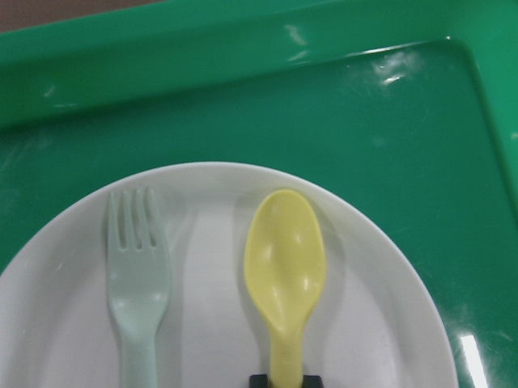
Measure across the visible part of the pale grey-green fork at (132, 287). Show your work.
True size ≈ 2.5 cm
Edge pixels: (107, 287), (170, 287)
Size in pixels = 170 - 107 = 63 px
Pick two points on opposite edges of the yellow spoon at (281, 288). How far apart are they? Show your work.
True size ≈ 3.1 cm
Edge pixels: (247, 288), (324, 288)
Size in pixels = 324 - 247 = 77 px
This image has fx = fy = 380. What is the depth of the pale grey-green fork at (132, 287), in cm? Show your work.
Distance from the camera = focal length * true size / size in pixels = 380 * 2.5 / 63 = 15.1 cm
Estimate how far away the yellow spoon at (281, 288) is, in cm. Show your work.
Distance from the camera = focal length * true size / size in pixels = 380 * 3.1 / 77 = 15.3 cm
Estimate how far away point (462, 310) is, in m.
0.166
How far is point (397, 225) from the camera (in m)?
0.171
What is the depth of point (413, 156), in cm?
17.6
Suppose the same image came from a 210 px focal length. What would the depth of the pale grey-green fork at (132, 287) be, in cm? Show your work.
Distance from the camera = focal length * true size / size in pixels = 210 * 2.5 / 63 = 8.3 cm
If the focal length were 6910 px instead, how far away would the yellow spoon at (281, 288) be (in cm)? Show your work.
Distance from the camera = focal length * true size / size in pixels = 6910 * 3.1 / 77 = 278.2 cm
